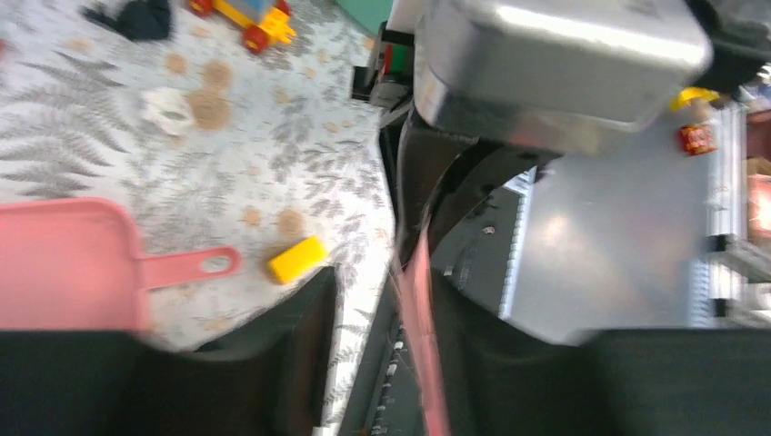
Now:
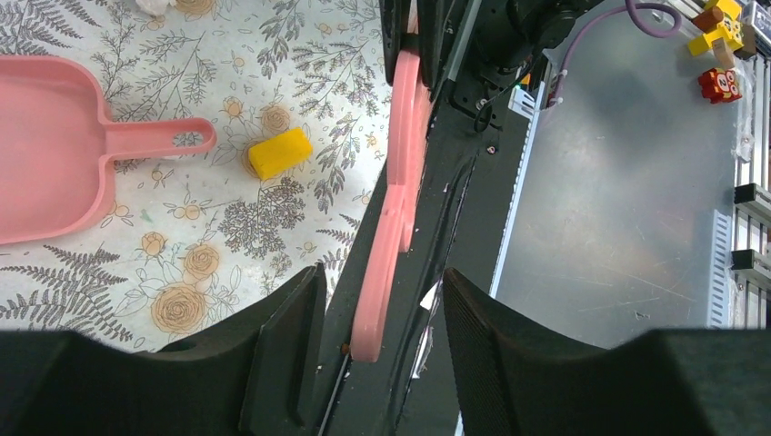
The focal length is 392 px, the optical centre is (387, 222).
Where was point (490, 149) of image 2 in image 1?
[488, 229]
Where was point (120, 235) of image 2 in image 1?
hidden
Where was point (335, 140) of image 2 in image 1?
[346, 237]
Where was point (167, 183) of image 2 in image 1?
[195, 297]
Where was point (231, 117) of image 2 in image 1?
[250, 226]
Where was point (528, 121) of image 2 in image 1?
[522, 196]
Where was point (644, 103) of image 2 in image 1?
[626, 163]
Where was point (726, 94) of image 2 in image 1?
[701, 149]
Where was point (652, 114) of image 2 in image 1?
[634, 174]
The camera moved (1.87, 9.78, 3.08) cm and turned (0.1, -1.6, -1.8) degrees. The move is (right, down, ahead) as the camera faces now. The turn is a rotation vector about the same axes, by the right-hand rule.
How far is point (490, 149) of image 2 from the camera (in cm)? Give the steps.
Match in image 1: (488, 229)
Lens distortion: small
Corrected for the turn = (488, 229) rotated by (-0.1, 1.6, 1.8) degrees = (499, 233)
Shift in y = 233 − 149 = 84 px
Pixels from centre = 233 − 222 = 11 px
Depth = (focal length × move down − pixels from centre × move ahead) ÷ shift = (392 × 9.78 − 11 × 3.08) ÷ 84 = (3833.76 − 33.88) ÷ 84 = 3799.88 ÷ 84 = 45.2 cm
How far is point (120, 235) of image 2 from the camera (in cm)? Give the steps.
Match in image 1: hidden, so can't triangulate
Estimated depth ≈ 30.9 cm
